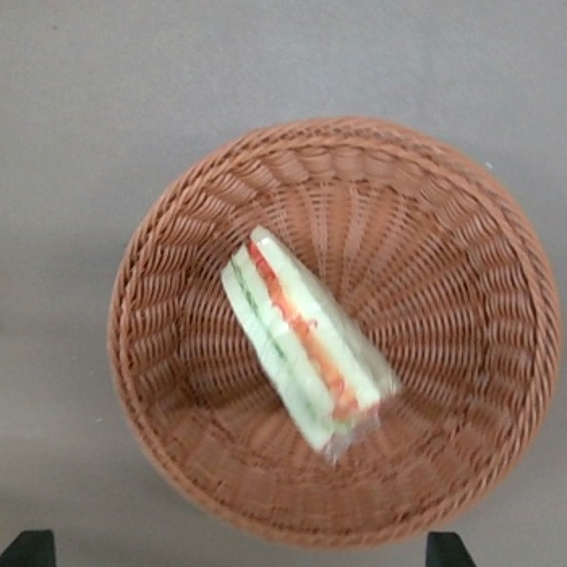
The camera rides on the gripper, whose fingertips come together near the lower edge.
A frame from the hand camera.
> Check: the basket @ (485, 250) lies to the left of the end effector?
no
> how far forward along the tool axis is the basket @ (485, 250) relative to the finger tips
In cm, please.
25.9
